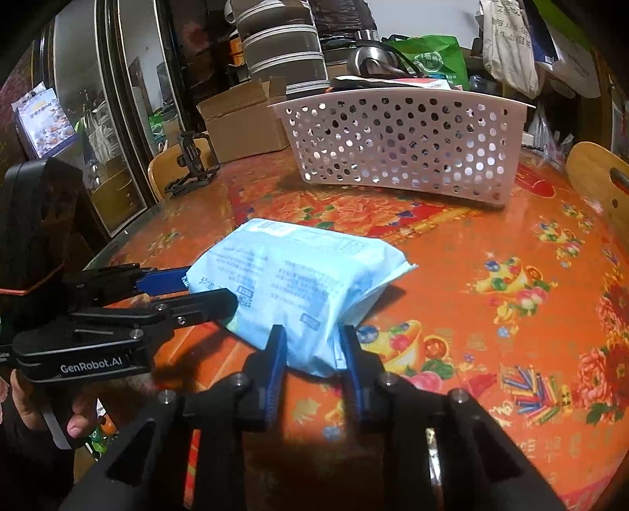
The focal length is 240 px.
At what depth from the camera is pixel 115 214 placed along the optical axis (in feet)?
2.857

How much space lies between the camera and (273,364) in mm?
91

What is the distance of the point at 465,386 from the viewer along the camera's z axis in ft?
0.321

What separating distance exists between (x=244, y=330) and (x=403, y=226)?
0.545 feet

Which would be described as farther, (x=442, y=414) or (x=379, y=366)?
(x=379, y=366)

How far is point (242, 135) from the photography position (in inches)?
21.38

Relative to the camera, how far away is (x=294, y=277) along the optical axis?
133 mm

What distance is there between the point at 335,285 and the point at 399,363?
0.186 feet

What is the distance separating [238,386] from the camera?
0.074m

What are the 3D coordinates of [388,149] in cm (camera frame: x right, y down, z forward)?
(7.9, -12.3, 21.8)

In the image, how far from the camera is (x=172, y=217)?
1.249 feet

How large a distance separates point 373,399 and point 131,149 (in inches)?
41.63

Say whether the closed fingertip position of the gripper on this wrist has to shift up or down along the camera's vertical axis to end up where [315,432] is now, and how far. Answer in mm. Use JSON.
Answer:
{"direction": "down", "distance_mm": 44}

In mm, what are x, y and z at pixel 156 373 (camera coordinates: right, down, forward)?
(-116, 78, 142)

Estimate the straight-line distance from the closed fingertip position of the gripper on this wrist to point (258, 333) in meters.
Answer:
0.032

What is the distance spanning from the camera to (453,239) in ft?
0.606

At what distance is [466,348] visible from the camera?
0.372ft

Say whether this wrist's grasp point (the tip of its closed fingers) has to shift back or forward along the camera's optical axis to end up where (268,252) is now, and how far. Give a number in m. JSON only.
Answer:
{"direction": "forward", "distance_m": 0.020}

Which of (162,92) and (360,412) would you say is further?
(162,92)

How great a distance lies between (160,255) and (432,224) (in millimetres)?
326

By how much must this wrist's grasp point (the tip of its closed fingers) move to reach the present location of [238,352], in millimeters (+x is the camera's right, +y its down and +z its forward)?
(-49, 18, 18)

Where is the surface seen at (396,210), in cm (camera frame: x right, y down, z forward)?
(8.8, -6.2, 23.6)

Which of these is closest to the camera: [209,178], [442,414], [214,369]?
[442,414]

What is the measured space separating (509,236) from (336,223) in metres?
0.177

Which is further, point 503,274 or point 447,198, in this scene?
point 447,198

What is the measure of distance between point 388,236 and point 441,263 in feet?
0.183

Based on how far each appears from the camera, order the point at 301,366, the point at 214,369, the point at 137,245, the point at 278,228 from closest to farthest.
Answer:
1. the point at 301,366
2. the point at 214,369
3. the point at 278,228
4. the point at 137,245
